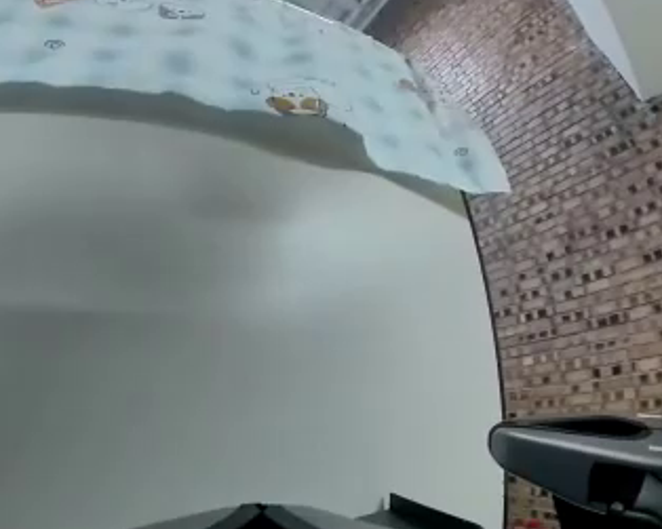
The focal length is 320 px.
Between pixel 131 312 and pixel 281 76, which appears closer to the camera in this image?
pixel 131 312

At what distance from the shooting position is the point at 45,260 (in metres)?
0.177

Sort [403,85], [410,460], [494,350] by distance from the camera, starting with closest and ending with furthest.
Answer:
[410,460] → [494,350] → [403,85]

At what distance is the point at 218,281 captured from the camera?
0.246 m

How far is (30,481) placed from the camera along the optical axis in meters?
0.111

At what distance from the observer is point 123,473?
0.147 metres

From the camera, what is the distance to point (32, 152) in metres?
0.202

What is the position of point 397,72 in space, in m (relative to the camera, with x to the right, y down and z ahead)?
(0.133, -0.367, 0.606)

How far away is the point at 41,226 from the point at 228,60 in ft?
0.936

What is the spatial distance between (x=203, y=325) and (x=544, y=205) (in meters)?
3.045

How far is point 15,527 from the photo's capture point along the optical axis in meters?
0.090

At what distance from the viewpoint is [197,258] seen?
24.4cm

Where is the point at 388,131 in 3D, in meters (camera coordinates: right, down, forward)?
(0.087, -0.195, 0.482)

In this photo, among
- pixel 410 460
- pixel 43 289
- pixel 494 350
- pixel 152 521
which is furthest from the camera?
pixel 494 350

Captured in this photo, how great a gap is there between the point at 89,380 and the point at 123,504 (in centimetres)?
8.9

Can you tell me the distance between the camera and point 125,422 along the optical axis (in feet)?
0.535

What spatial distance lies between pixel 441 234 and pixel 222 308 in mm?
332

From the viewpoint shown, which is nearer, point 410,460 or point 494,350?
point 410,460

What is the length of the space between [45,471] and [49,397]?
0.164ft

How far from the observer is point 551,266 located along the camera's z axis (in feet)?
7.811

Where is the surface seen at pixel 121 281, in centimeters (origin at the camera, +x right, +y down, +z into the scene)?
(-15.1, 0.5, 20.3)

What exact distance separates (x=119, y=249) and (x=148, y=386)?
108mm
